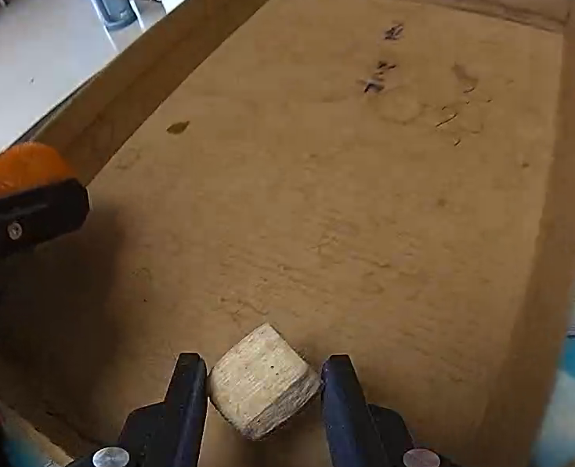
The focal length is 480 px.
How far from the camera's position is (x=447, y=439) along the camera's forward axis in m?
0.125

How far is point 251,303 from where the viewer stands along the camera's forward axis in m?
0.163

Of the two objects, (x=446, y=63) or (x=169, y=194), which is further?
(x=446, y=63)

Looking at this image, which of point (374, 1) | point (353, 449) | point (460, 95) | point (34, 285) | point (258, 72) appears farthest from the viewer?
point (374, 1)

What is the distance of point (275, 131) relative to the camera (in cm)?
21.3

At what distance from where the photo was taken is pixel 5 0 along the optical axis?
291.2cm

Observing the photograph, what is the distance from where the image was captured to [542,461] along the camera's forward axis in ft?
0.383

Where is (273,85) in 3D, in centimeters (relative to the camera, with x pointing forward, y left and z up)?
(23.5, 0.6, 7.5)

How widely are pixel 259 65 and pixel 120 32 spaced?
207.0 cm

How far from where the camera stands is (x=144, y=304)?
17.1 cm

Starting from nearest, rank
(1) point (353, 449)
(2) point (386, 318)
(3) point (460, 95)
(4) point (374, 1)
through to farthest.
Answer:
1. (1) point (353, 449)
2. (2) point (386, 318)
3. (3) point (460, 95)
4. (4) point (374, 1)

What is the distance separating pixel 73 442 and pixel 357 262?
11.0 centimetres

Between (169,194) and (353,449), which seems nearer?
(353,449)

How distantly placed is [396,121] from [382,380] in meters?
0.114

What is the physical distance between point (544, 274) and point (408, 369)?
0.173ft

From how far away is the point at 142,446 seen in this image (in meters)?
0.082

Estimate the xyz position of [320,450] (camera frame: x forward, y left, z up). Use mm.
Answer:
(130, -10, -63)

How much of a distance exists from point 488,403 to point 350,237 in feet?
0.247

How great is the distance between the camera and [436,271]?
0.517ft

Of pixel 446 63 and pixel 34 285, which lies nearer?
pixel 34 285

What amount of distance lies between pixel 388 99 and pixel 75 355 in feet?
0.565

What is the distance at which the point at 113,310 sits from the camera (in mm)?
172

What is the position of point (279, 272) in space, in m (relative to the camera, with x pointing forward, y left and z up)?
(0.168, 0.003, -0.014)
